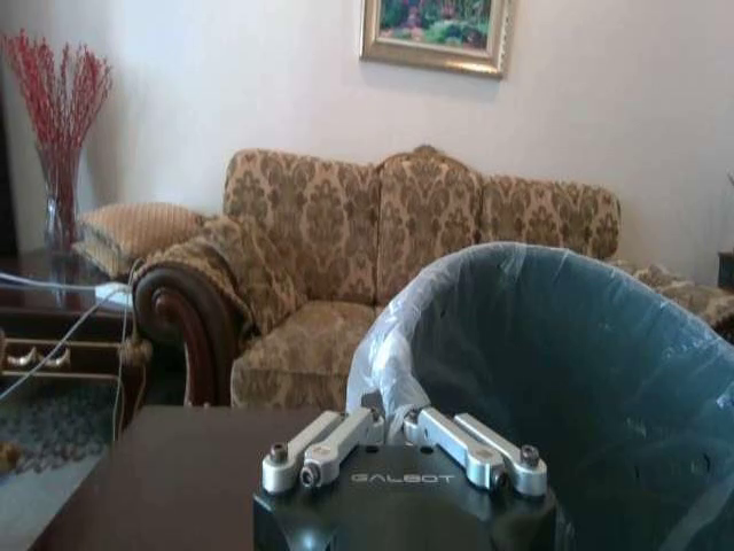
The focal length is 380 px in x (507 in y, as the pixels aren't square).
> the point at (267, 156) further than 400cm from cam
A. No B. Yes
A. No
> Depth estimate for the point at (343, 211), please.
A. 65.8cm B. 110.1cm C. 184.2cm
C. 184.2cm
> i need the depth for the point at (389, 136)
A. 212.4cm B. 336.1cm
A. 212.4cm
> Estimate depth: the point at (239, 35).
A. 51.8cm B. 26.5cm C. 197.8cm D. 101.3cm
C. 197.8cm
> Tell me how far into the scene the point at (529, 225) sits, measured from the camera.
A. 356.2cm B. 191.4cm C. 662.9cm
B. 191.4cm
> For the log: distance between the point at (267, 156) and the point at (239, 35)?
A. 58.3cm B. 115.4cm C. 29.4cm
A. 58.3cm
